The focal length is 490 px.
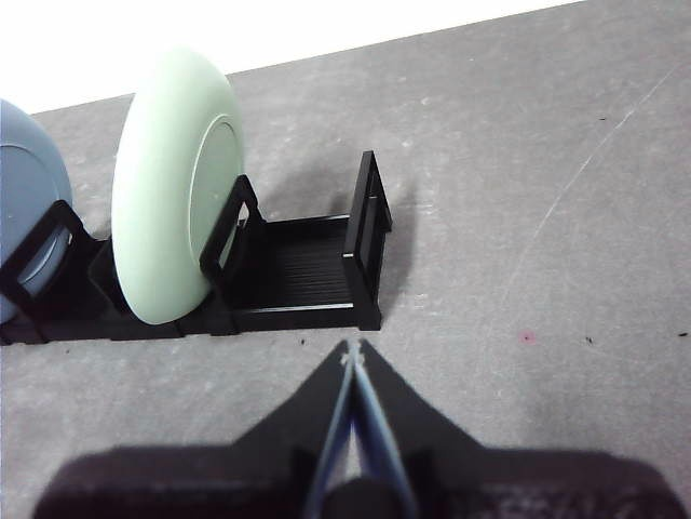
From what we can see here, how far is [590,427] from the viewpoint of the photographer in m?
0.274

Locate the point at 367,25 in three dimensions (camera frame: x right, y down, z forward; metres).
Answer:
(0.020, -0.339, 0.713)

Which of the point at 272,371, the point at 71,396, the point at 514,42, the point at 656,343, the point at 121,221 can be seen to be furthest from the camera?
the point at 514,42

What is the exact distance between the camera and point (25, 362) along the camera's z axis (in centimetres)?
42.6

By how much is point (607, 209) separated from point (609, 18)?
0.352m

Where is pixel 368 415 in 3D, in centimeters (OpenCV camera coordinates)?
(0.3, 3.2, 9.9)

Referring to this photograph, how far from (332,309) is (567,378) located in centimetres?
16.2

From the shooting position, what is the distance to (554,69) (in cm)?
54.5

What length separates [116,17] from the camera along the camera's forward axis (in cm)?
74.5

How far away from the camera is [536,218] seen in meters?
0.395

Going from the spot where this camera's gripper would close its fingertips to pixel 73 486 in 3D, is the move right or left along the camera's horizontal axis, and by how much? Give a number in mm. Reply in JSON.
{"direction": "left", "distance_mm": 30}

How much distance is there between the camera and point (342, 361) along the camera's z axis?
0.369 ft

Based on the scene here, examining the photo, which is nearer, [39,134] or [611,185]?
[611,185]

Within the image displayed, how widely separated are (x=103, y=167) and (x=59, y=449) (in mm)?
420

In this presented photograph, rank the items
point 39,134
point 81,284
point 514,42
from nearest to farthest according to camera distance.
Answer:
point 39,134, point 81,284, point 514,42

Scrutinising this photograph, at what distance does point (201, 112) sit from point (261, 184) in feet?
0.747

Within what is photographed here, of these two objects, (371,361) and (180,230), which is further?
(180,230)

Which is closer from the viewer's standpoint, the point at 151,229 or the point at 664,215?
the point at 151,229

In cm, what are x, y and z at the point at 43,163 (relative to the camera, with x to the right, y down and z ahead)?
(-27.6, -8.4, 43.6)

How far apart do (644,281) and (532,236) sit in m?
0.083

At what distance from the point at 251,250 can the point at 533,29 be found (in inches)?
18.60

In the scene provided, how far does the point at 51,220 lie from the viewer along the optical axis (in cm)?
44.7

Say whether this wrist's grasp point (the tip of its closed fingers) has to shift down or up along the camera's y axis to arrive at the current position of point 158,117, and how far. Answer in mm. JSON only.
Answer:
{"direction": "up", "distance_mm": 105}

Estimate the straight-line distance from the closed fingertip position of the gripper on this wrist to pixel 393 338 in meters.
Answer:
0.219

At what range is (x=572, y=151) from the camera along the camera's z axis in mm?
440

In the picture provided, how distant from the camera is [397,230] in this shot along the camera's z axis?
16.82 inches

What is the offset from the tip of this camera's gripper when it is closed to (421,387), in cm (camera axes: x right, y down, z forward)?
(4.4, 5.8, 18.3)
